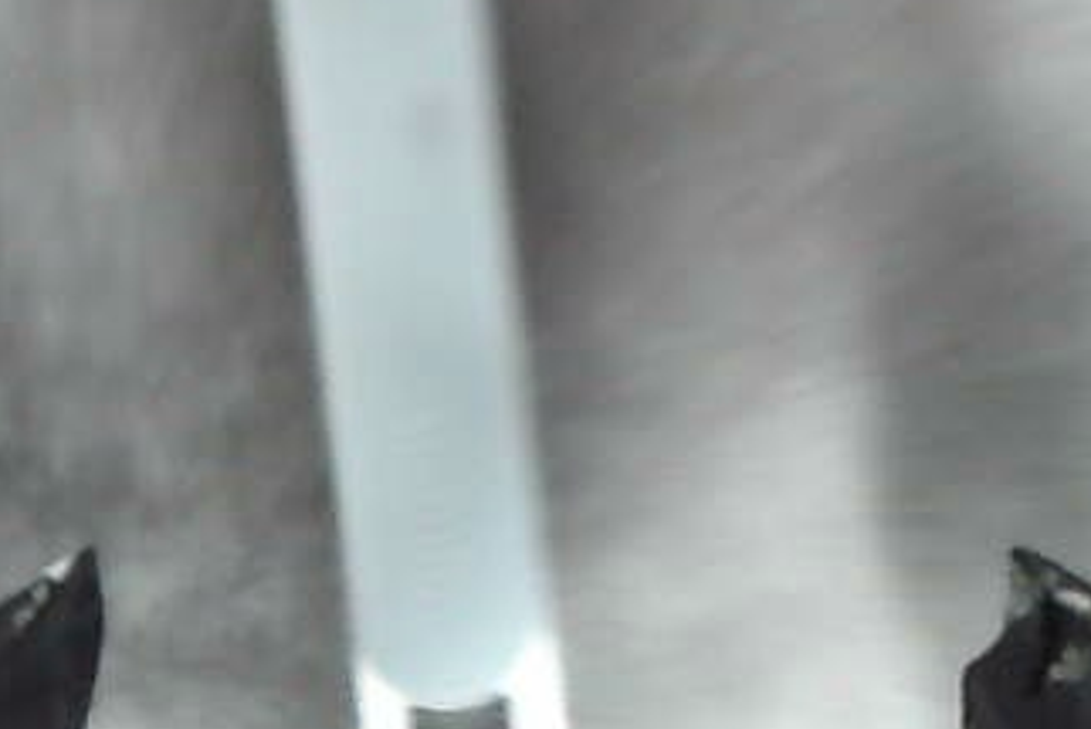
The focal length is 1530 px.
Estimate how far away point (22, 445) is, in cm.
15.1
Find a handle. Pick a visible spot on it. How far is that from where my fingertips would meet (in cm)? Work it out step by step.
Where the fingertips would meet: at (549, 608), depth ≈ 13.3 cm
Handle: at (387, 157), depth ≈ 15.6 cm
Ahead = object depth - fingertip depth = 15.6 - 13.3 = 2.3 cm
Right of the fingertips ≈ -1.6 cm
Down from the fingertips ≈ -4.1 cm
Straight-line distance = √(ahead² + right² + down²) = √(2.3² + (-1.6)² + (-4.1)²) = 5.0 cm
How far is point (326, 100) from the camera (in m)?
0.156
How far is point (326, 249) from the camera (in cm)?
15.5
